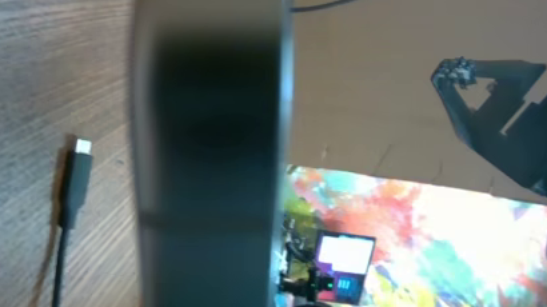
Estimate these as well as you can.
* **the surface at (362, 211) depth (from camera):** 2576 mm
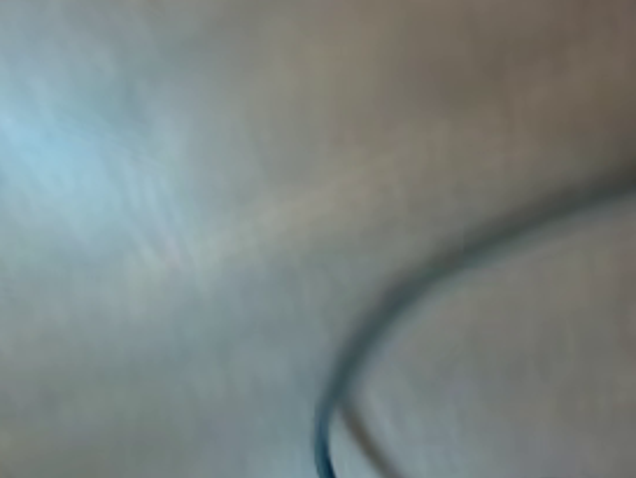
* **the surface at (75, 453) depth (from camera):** 227 mm
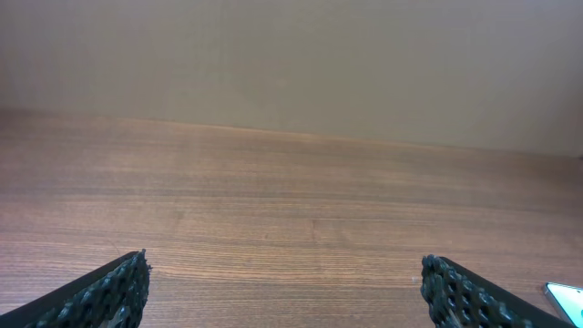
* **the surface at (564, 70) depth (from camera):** 608 mm
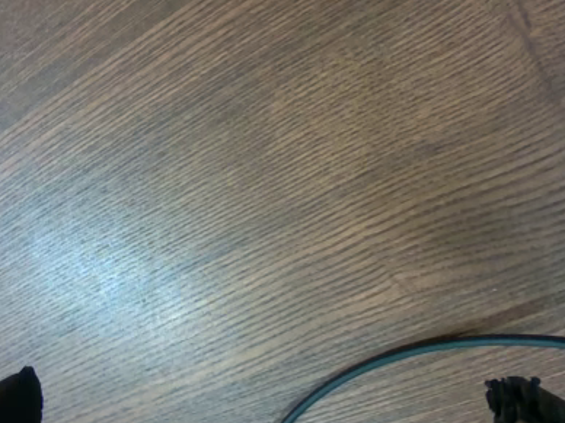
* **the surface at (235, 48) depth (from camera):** 197 mm
